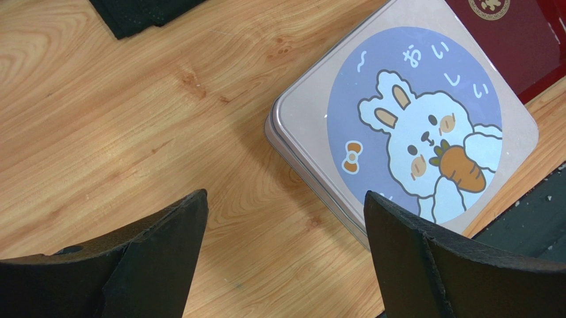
The z-distance from the camera to the table at (133, 99) is 248 millimetres.
The z-distance from the camera to the closed tin at (405, 126) is 226 millimetres.
The z-distance from the camera to the point at (52, 155) is 236 millimetres.
The z-distance from the camera to the point at (440, 201) is 229 millimetres.
The z-distance from the camera to the point at (225, 261) is 259 millimetres.
The z-distance from the camera to the point at (98, 174) is 242 millimetres.
The camera sees the point at (270, 32) at a depth of 273 millimetres.
